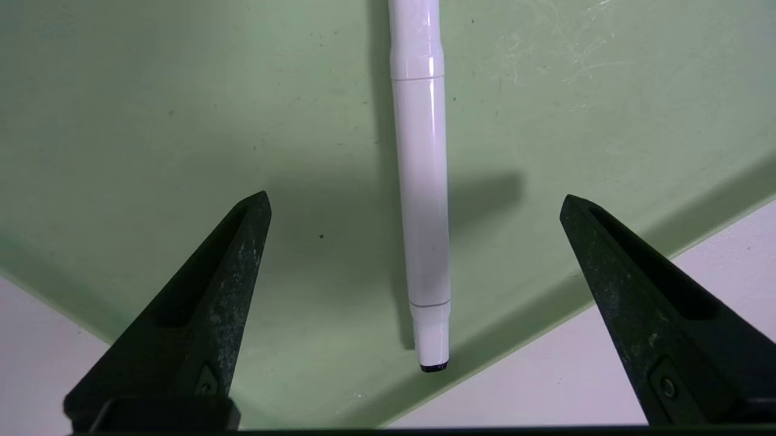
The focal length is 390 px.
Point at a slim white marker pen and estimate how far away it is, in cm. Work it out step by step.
Position in the image: (419, 181)
Edges: (399, 186), (446, 184)
Apparent span = √((446 − 399)² + (186 − 184)²) = 47 px
Physical span ≈ 1.6 cm
Depth = focal length × physical span / apparent span = 390 × 1.6 / 47 = 13.3 cm
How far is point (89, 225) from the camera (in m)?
0.144
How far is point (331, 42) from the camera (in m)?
0.122
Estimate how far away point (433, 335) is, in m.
0.153
